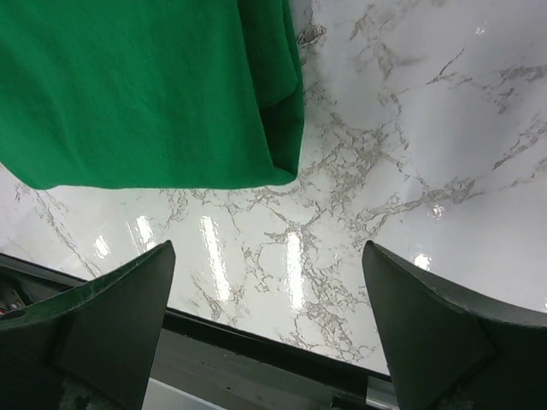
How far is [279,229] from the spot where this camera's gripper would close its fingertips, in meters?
0.062

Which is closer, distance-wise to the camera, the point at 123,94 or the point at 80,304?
the point at 80,304

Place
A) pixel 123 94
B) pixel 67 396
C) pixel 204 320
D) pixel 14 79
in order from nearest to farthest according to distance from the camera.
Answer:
pixel 67 396 → pixel 123 94 → pixel 14 79 → pixel 204 320

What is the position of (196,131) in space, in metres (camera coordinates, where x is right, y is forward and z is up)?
(-0.032, 0.139, 0.031)

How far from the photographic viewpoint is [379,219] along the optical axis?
179 millimetres

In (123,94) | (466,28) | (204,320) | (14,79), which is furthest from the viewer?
(204,320)

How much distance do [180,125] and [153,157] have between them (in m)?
0.024

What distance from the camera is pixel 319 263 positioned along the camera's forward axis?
0.213m

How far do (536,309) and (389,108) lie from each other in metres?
0.130

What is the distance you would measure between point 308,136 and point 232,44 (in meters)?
0.064

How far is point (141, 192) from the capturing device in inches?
9.56

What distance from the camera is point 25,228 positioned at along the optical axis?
0.346m

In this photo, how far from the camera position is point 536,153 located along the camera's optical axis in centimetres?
13.5

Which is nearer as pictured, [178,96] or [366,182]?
[178,96]

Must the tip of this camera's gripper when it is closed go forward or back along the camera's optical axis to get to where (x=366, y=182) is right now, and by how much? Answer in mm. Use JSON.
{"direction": "forward", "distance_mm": 22}

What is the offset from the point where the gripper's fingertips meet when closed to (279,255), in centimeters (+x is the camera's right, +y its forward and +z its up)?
(0.7, 7.4, -1.2)

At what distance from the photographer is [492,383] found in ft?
0.210

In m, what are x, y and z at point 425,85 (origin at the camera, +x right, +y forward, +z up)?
(0.064, 0.138, 0.050)

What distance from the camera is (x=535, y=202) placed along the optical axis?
0.145 metres

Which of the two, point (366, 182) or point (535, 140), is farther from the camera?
point (366, 182)

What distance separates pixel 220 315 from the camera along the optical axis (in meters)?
0.289

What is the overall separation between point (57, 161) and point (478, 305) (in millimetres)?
202

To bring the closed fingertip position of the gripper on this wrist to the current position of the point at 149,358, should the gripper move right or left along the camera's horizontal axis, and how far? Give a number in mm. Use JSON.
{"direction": "left", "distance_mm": 42}

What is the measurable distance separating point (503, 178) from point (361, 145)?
0.207 feet

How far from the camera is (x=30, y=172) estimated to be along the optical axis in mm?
199

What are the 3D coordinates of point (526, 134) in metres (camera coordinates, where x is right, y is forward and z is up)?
(0.102, 0.133, 0.029)

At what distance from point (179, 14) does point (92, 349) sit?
111 mm
